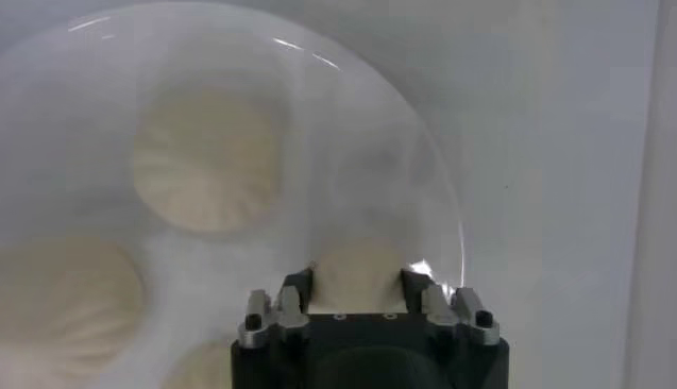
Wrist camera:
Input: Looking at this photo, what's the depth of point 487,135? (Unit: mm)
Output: ~264 mm
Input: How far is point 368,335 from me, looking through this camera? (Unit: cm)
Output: ~14.7 cm
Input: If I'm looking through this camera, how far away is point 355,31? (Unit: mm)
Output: ~235 mm
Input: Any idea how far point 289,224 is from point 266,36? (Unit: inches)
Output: ~4.8 in
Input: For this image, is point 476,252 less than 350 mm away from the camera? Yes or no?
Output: yes
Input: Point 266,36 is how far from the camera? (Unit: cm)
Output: ~20.6 cm
